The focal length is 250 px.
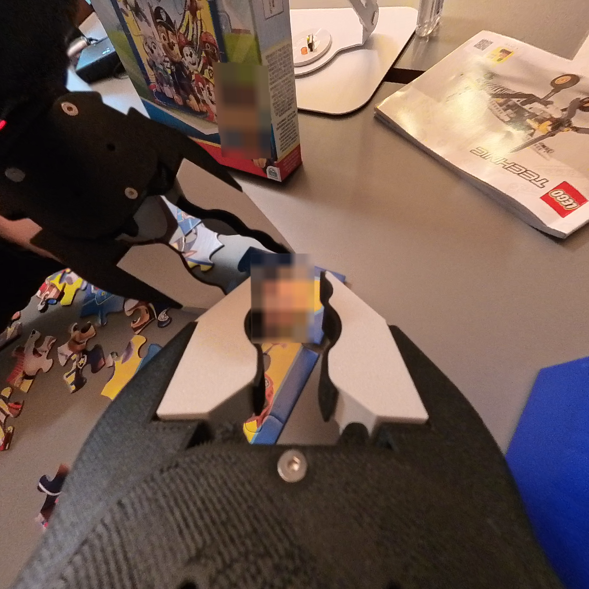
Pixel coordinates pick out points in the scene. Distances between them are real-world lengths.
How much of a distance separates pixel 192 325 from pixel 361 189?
200 mm

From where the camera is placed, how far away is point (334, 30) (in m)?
0.306

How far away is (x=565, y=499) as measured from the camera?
87 millimetres

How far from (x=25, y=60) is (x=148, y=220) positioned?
0.105 metres

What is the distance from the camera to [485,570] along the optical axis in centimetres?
3.8

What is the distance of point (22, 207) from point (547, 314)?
0.962ft

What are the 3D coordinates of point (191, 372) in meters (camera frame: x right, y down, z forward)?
(-0.031, 0.023, 0.074)

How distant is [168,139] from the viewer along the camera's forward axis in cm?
14.6

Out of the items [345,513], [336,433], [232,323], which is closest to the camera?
[345,513]

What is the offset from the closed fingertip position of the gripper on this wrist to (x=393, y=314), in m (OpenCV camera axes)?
(0.074, 0.030, 0.032)

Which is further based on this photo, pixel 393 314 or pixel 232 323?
pixel 393 314

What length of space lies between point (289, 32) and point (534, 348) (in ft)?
0.887

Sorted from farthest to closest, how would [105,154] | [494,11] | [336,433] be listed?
[494,11] → [336,433] → [105,154]

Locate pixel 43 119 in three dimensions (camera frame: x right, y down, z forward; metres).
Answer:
(-0.116, -0.081, 0.115)

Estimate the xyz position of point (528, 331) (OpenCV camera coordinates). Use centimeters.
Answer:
(15.0, 2.4, 15.8)

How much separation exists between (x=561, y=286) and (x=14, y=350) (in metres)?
0.511

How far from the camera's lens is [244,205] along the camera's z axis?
0.562ft

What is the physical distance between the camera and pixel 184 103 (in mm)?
238

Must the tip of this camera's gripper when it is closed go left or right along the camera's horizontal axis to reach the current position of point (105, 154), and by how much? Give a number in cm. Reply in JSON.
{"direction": "left", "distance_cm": 9.7}

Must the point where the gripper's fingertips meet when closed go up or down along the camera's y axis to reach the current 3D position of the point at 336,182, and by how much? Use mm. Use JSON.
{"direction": "up", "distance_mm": 93}

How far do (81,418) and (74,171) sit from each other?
224 millimetres

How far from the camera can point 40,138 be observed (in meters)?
0.114

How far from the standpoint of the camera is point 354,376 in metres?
0.073

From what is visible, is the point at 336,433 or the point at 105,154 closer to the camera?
the point at 105,154

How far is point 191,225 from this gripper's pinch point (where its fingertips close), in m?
0.175

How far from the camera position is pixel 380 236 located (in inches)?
8.18

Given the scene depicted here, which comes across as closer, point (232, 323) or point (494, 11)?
point (232, 323)
